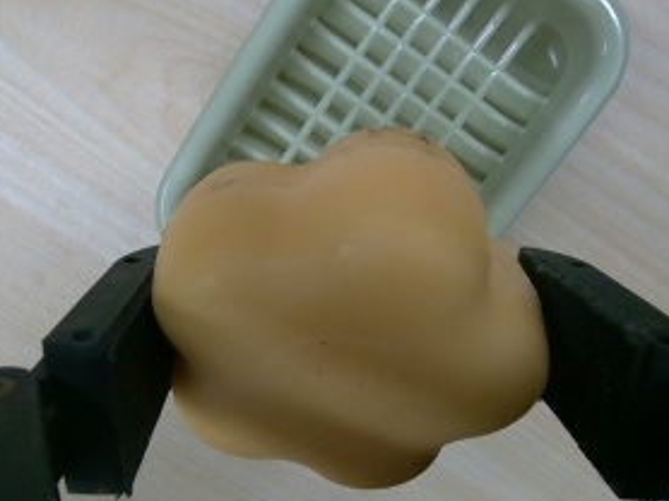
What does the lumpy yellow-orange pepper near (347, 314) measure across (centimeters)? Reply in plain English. Edge to edge, the lumpy yellow-orange pepper near (347, 314) spans 5.7 cm.
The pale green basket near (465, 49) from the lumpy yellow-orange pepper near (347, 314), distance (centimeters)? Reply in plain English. The straight-line distance between the pale green basket near (465, 49) and the lumpy yellow-orange pepper near (347, 314) is 11.2 cm.
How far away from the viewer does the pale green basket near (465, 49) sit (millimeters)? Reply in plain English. In this image, the depth of the pale green basket near (465, 49) is roughly 151 mm.
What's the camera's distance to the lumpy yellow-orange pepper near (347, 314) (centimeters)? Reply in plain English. Measured from the camera, the lumpy yellow-orange pepper near (347, 314) is 7.1 cm away.
